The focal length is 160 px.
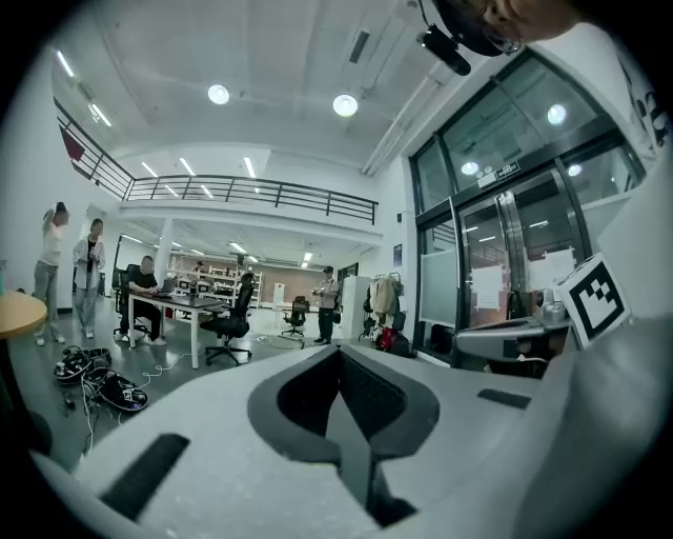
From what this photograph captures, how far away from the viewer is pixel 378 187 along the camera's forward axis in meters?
4.518

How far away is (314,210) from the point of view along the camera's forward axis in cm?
396.8

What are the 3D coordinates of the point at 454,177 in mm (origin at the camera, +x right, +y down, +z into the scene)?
(2190, -1682, 2292)

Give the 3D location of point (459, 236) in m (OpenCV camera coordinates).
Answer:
(1.943, -0.504, 2.123)

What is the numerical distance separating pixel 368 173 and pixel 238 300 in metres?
4.943

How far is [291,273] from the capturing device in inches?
306.84

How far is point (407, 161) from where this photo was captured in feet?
11.219

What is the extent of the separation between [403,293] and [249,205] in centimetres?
384.1

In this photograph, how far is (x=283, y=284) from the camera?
754.1 centimetres

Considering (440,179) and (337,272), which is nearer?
(440,179)

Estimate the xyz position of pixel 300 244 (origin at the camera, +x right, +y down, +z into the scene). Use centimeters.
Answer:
(-116.1, -74.8, 496.5)

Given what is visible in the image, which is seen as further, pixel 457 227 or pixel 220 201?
pixel 220 201

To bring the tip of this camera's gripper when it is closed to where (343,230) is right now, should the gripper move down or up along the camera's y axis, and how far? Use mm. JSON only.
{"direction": "up", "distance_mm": 1000}

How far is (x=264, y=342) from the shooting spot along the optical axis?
2712mm

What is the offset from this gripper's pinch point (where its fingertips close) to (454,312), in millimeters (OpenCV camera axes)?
(1863, 645, 2010)

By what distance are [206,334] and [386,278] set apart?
3710 mm

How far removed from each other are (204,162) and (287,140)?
421.5 cm

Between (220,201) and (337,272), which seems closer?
(220,201)

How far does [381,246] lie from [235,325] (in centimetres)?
360.7

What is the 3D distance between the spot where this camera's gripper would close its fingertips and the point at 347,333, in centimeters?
451.6

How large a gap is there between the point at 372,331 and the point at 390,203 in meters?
3.103

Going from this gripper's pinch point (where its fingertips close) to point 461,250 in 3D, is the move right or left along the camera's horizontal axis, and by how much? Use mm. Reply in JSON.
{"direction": "right", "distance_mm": 1937}

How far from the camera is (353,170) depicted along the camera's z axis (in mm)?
4547

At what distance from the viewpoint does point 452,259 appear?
7.509 feet

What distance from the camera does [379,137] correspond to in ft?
11.906

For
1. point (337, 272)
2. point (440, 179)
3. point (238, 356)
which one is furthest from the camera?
point (337, 272)

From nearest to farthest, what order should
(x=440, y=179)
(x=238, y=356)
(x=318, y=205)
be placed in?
(x=238, y=356), (x=440, y=179), (x=318, y=205)
